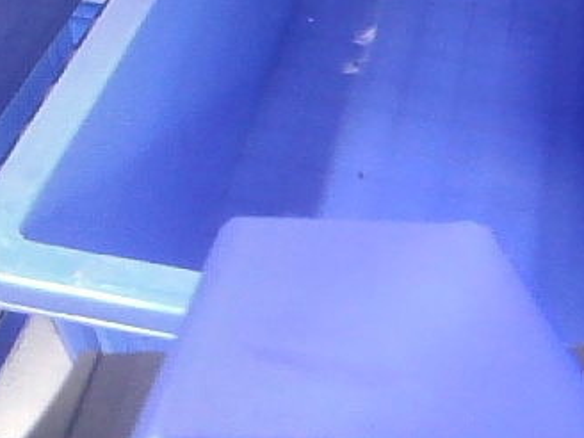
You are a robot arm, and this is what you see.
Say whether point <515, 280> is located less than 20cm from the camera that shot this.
yep
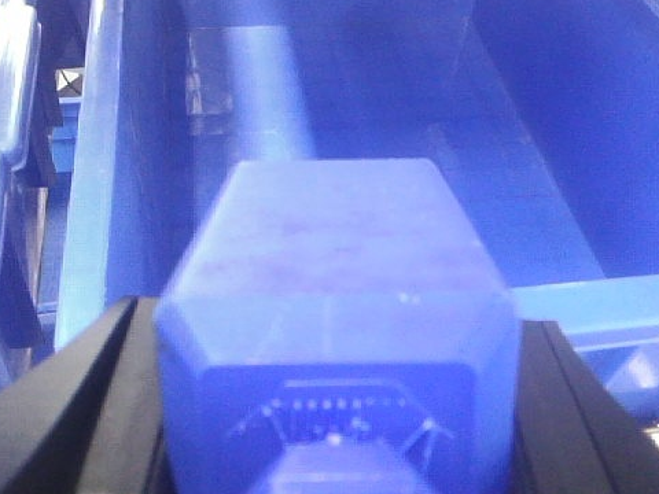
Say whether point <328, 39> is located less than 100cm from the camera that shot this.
yep
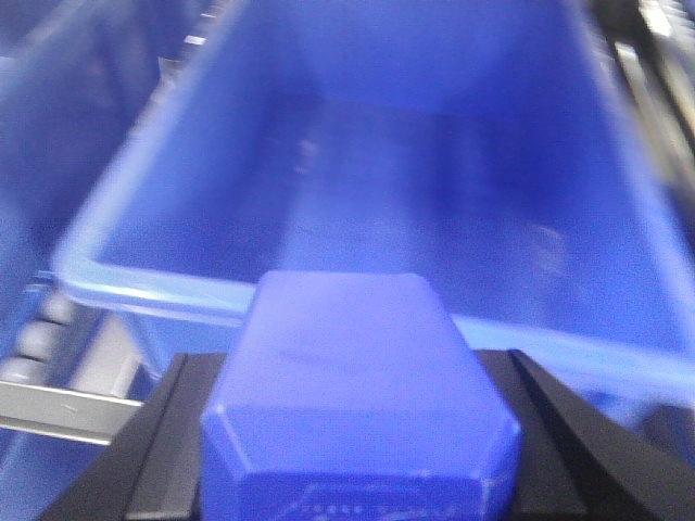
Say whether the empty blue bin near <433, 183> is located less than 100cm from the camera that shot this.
yep
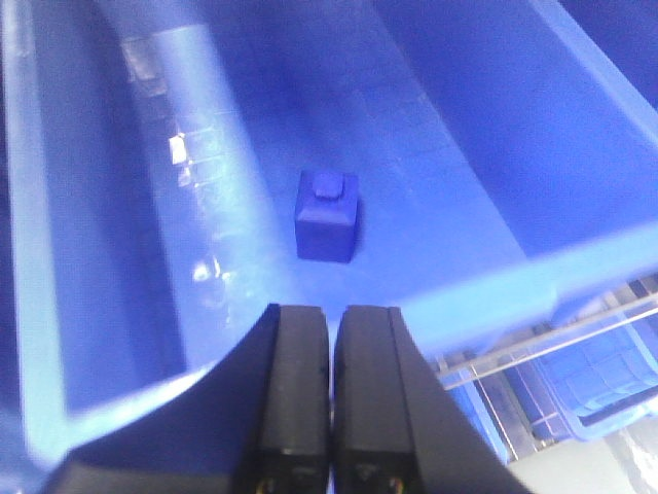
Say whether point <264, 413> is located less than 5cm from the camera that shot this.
nope
